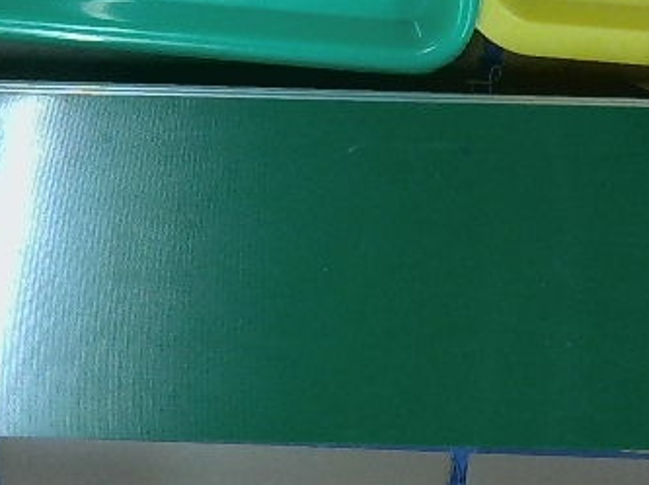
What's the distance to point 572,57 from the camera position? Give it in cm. 37.8 cm.
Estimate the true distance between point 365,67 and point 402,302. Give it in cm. 10.2 cm.
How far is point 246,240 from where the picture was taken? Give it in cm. 37.2 cm.
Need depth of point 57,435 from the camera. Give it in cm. 40.4 cm.
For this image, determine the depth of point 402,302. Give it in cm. 37.6 cm.
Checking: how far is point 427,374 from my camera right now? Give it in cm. 38.4 cm.
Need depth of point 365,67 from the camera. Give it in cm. 38.2 cm.
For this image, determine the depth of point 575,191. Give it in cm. 35.5 cm.
